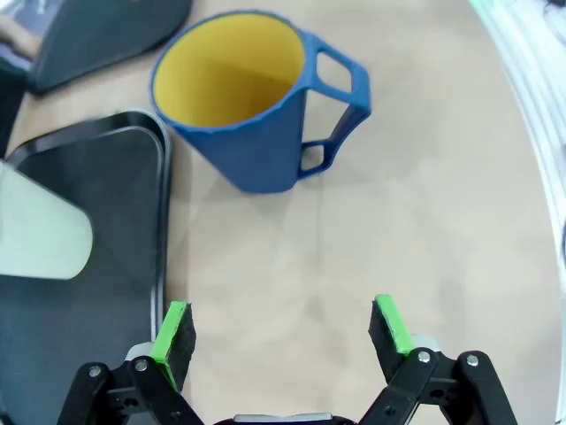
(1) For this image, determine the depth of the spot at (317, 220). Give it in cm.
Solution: ~23.3 centimetres
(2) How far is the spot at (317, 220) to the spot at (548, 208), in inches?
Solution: ~8.2 inches
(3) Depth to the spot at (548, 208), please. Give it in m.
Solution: ~0.209 metres
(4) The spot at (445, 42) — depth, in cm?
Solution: ~25.9 centimetres
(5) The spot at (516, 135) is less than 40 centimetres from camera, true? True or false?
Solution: True
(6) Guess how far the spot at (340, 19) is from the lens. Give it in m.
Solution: ~0.278 metres
